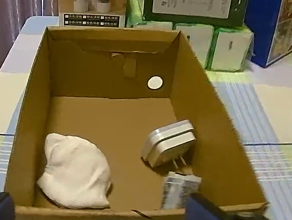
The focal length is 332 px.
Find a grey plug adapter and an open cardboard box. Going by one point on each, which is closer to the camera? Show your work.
Grey plug adapter: pixel (168, 142), depth ≈ 40.6 cm
Open cardboard box: pixel (217, 119), depth ≈ 35.6 cm
Depths: 35.6 < 40.6
Closer: open cardboard box
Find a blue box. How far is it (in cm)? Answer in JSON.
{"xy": [285, 9], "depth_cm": 60.7}
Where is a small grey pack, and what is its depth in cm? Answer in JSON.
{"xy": [179, 191], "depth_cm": 38.0}
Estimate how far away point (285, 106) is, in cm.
57.1
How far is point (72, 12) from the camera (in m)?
0.628
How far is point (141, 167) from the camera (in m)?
0.445
